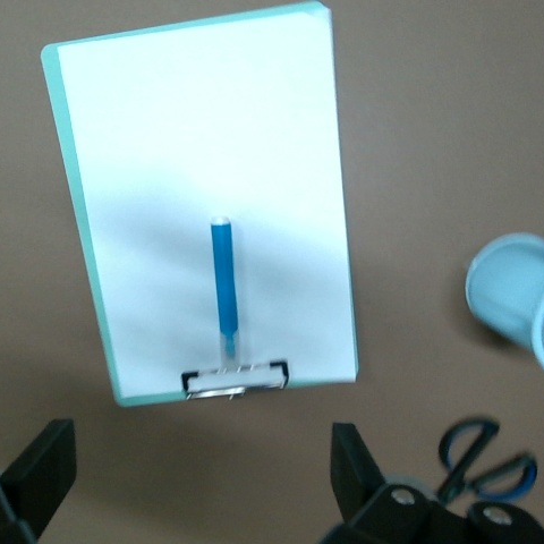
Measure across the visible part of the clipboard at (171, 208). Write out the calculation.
Real size ≈ 22.1 cm
Edge pixels: (76, 219), (342, 190)
Size in the image = √((342 − 76)² + (219 − 190)²) = 268 px
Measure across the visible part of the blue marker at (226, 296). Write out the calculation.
Real size ≈ 12.8 cm
Edge pixels: (220, 218), (232, 363)
Size in the image = √((232 − 220)² + (363 − 218)²) = 145 px
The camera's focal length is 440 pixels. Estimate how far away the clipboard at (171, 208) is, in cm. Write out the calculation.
Distance from the camera = focal length × real size / size in the image = 440 × 22.1 / 268 = 36.3 cm
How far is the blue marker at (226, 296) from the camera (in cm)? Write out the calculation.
Distance from the camera = focal length × real size / size in the image = 440 × 12.8 / 145 = 38.8 cm
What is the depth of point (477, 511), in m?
0.099
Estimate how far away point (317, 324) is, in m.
0.380
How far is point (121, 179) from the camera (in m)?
0.358
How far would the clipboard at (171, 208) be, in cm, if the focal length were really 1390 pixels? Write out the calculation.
Distance from the camera = focal length × real size / size in the image = 1390 × 22.1 / 268 = 114.6 cm
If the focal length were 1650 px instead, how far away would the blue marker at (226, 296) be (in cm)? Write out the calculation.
Distance from the camera = focal length × real size / size in the image = 1650 × 12.8 / 145 = 145.7 cm
